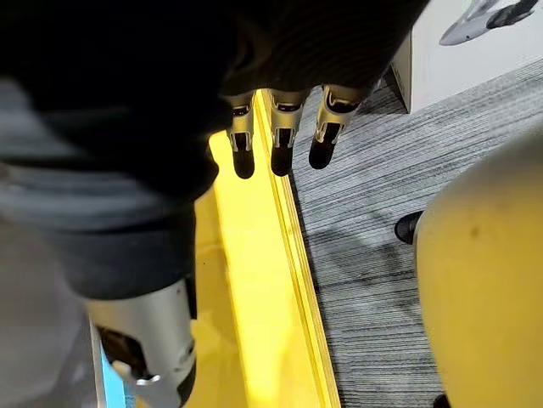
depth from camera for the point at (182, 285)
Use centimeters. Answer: I'd estimate 7.2 centimeters.
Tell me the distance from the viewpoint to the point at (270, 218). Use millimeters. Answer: Approximately 451 millimeters.
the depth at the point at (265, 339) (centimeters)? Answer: About 44.6 centimeters.
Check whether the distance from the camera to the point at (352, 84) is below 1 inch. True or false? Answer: false
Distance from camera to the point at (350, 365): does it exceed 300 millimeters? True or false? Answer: true
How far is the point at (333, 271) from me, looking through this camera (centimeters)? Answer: Roughly 59.3 centimeters from the viewpoint.
